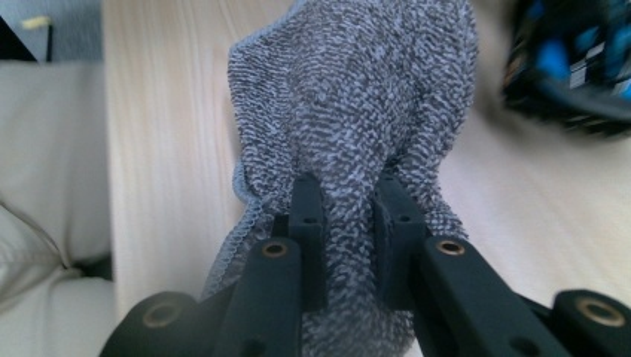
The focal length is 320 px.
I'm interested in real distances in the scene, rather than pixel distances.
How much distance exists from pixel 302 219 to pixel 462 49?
10.2 centimetres

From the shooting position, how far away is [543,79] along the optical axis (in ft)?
0.45

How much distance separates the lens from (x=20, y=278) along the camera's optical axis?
0.844ft

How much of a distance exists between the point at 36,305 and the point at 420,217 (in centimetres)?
31.2

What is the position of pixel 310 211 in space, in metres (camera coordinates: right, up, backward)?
(-0.001, -0.008, -0.080)

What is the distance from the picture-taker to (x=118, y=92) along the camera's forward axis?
0.629 ft

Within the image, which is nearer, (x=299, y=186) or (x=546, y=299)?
(x=299, y=186)

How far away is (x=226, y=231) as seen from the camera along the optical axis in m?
0.15

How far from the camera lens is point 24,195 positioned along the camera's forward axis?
0.26m

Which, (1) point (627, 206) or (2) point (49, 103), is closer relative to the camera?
(1) point (627, 206)

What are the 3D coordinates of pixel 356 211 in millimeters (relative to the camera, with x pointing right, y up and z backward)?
(11, -9, -90)

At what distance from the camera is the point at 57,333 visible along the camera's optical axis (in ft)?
0.79

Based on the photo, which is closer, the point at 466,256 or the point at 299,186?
the point at 466,256

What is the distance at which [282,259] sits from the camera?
6.6 centimetres

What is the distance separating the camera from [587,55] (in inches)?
5.66

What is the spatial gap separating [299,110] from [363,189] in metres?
0.04

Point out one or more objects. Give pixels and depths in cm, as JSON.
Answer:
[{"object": "grey knitted cloth", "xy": [357, 95], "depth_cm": 10.8}]
